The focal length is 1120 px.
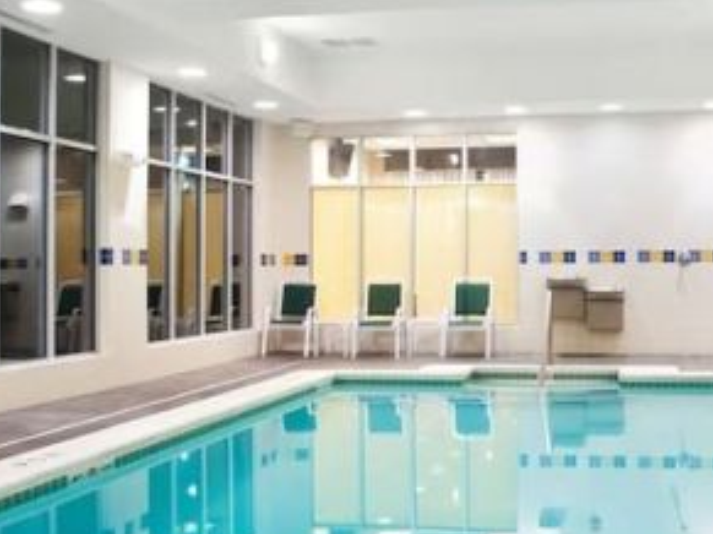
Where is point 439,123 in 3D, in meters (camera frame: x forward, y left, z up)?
(11.67, -0.88, 1.47)

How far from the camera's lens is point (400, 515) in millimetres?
4599

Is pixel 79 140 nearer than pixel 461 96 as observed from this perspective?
Yes

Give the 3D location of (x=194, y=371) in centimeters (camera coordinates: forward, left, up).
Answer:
(994, 136, -91)

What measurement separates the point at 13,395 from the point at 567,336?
5.75m

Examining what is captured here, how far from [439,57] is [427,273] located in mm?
2357

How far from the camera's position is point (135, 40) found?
8029 millimetres

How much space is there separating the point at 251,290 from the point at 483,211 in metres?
2.51

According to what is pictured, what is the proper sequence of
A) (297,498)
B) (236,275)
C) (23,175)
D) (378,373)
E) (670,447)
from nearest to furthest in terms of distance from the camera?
(297,498), (670,447), (23,175), (378,373), (236,275)

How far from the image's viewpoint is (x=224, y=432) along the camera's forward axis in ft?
22.4

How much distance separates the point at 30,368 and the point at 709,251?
256 inches

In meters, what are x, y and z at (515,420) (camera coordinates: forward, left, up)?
(7.26, -1.05, -1.01)

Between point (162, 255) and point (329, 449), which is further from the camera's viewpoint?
point (162, 255)

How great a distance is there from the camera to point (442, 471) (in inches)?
217

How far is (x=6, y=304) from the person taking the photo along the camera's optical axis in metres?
7.76

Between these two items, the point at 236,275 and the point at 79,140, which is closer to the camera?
the point at 79,140

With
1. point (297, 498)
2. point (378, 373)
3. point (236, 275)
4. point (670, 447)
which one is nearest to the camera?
point (297, 498)

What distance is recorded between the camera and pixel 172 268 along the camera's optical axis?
32.4 ft

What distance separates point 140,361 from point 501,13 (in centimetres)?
393

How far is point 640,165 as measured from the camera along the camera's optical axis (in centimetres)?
1108

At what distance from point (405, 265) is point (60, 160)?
4459 millimetres

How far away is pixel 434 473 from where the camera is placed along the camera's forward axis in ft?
17.9

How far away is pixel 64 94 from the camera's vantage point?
8.41 metres
